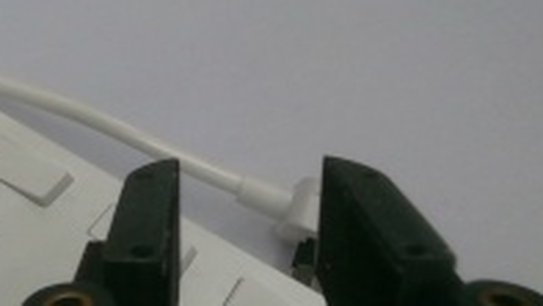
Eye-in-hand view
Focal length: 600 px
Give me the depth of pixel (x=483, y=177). Approx. 0.261 m.
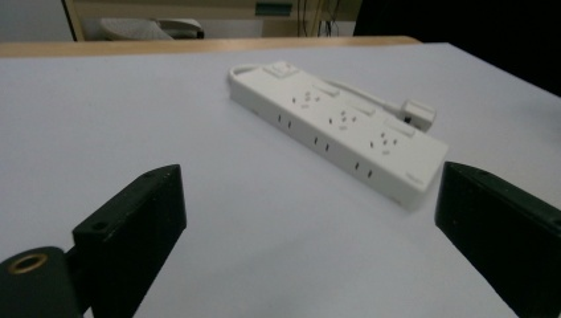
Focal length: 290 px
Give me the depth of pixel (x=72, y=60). Approx. 0.325 m.
